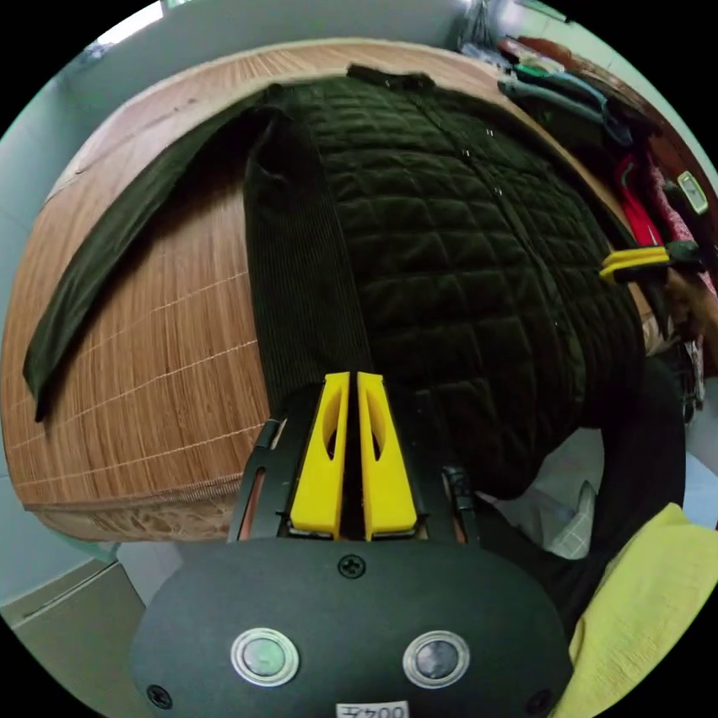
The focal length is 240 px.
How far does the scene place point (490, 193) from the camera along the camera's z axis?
0.733ft

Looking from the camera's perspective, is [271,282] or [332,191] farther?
[332,191]

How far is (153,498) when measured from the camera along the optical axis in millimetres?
137

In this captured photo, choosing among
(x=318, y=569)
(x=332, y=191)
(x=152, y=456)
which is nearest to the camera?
(x=318, y=569)

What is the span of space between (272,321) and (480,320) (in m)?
0.165

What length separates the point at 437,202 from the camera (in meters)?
0.207

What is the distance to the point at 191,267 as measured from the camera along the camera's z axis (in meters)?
0.186

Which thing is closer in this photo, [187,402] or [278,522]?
[278,522]

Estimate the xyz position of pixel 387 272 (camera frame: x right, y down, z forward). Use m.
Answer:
(0.023, -0.069, 0.184)

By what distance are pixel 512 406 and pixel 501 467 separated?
5.3 cm

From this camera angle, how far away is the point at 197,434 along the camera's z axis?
0.156 m

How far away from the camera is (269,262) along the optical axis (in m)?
0.170

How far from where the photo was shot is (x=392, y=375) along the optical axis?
17.4cm

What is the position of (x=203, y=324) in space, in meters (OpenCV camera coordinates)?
(-0.131, -0.032, 0.176)

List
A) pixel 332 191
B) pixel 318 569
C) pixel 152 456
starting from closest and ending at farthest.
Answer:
pixel 318 569 → pixel 152 456 → pixel 332 191

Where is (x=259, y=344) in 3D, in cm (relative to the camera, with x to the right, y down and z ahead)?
(-6.9, -1.1, 15.7)

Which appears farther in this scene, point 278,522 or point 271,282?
point 271,282

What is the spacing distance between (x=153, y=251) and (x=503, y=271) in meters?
0.362

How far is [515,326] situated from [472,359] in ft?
0.198

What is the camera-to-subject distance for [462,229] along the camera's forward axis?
8.01 inches

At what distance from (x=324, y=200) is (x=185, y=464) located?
262 mm

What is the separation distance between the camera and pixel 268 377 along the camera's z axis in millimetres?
152

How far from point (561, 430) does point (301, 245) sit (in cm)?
29.9
